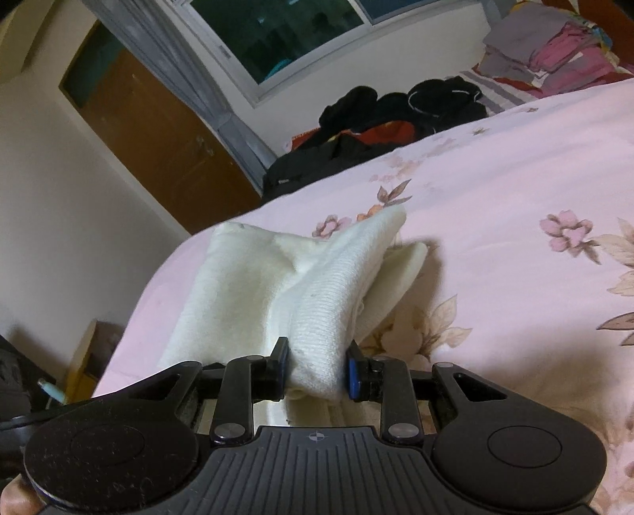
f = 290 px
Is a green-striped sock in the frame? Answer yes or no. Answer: no
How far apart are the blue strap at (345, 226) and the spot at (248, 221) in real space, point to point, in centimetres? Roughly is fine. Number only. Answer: not in frame
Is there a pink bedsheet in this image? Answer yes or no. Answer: yes
